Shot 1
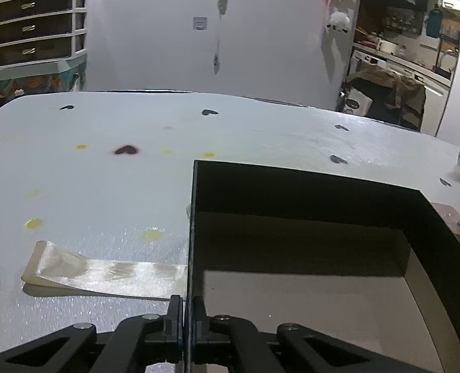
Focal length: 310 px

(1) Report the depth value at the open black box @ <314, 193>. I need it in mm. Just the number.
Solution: 232
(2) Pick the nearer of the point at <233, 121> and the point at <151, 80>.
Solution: point at <233, 121>
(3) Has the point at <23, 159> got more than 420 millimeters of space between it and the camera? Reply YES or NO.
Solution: NO
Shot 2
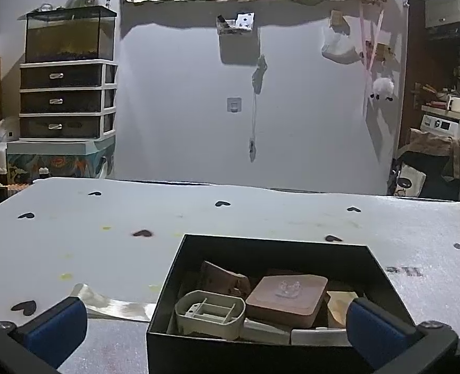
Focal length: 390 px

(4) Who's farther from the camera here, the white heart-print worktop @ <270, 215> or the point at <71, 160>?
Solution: point at <71, 160>
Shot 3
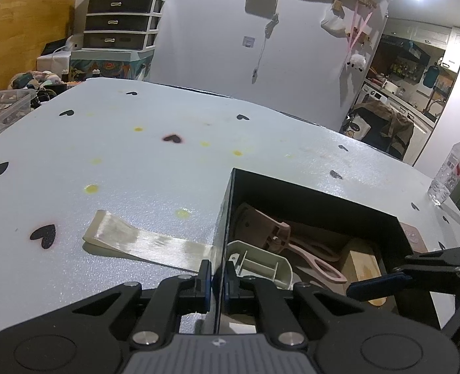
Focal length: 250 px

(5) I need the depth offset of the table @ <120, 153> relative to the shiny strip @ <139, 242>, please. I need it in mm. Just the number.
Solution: 102
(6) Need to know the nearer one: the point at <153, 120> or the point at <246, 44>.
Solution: point at <153, 120>
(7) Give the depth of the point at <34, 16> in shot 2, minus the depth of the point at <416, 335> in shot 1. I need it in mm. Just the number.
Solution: 1031
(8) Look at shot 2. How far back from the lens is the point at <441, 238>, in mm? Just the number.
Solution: 604
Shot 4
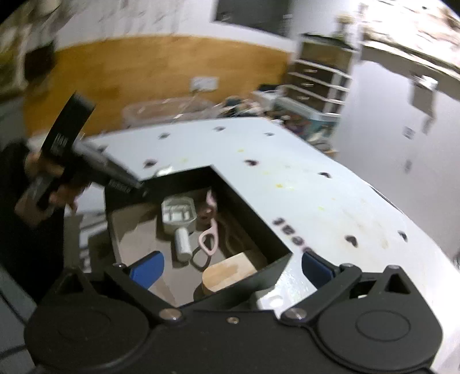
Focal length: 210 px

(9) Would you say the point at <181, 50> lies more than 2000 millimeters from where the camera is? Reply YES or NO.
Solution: NO
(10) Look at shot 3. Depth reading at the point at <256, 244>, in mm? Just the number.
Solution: 219
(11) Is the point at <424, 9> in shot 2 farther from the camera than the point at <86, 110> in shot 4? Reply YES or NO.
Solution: YES
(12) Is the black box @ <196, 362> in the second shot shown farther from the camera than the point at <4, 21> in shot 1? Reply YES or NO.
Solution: NO
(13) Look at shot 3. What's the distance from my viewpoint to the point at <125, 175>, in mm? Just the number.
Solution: 272
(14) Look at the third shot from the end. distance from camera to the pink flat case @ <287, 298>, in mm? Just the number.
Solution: 346
